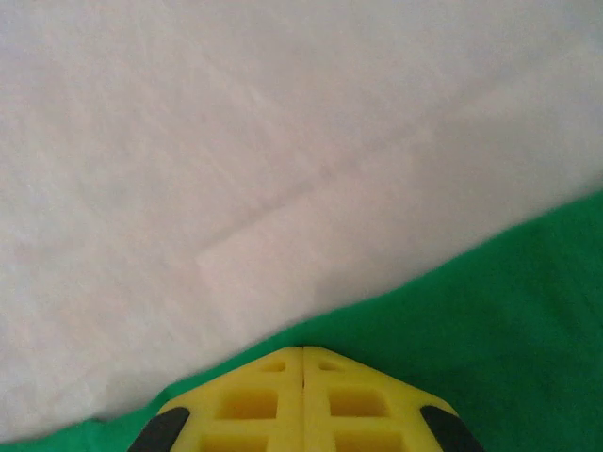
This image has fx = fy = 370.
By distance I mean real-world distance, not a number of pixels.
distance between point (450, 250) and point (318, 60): 5.0 cm
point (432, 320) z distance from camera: 8.0 cm
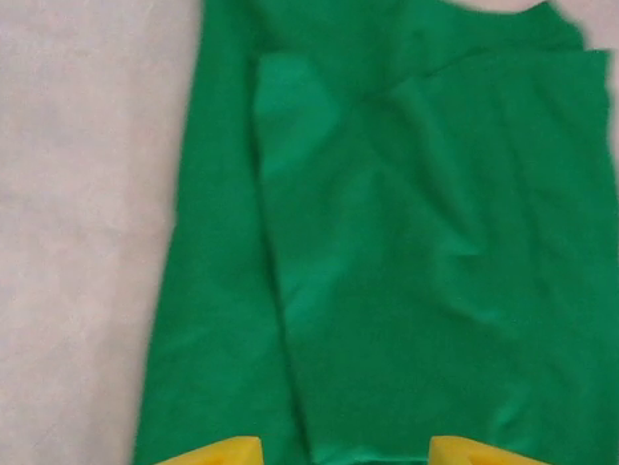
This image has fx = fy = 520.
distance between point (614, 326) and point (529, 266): 6.8 cm
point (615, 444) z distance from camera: 26.0 cm
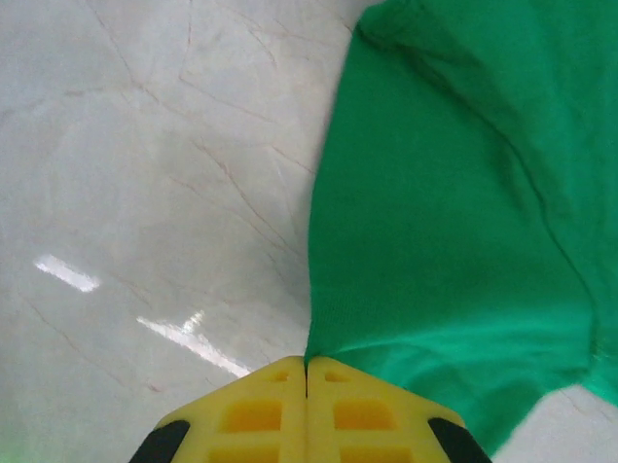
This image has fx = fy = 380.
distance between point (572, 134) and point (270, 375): 17.6 cm
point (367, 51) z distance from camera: 14.7 cm
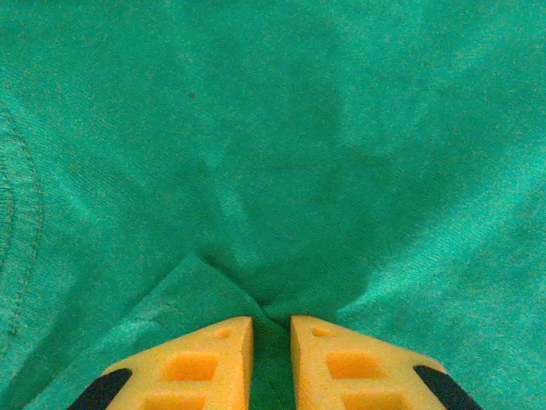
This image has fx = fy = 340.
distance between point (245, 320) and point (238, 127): 4.8 cm
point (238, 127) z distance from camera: 8.1 cm
